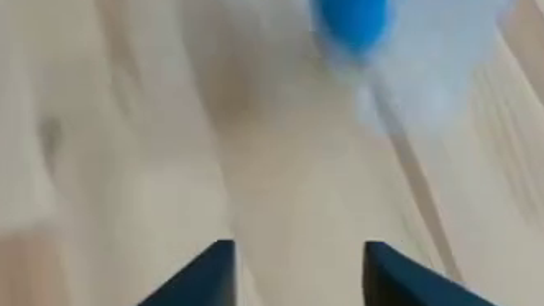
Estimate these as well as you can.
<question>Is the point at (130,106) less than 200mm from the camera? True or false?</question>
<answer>False.</answer>
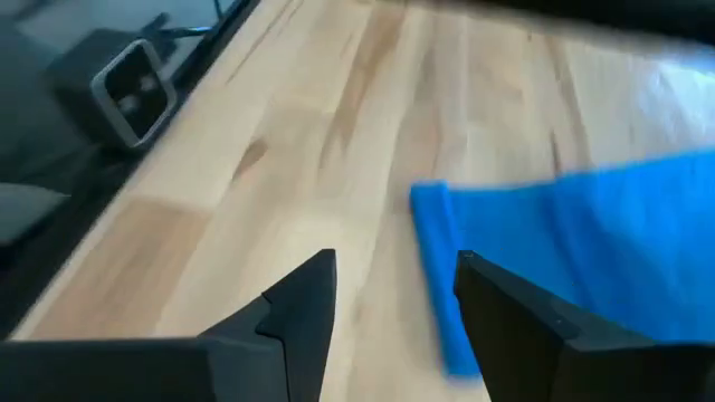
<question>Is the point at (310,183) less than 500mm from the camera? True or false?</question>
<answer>True.</answer>
